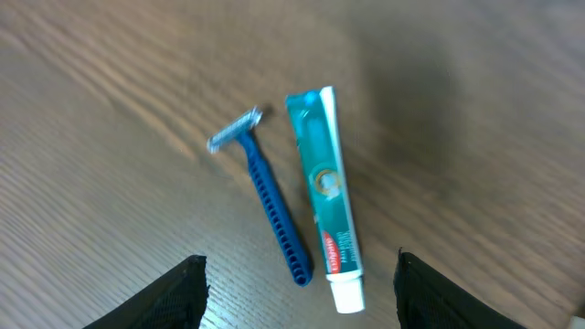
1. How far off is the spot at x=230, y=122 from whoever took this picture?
21.1 cm.
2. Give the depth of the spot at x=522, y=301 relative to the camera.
19.0 cm.
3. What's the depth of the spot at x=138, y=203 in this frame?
19.9 cm.
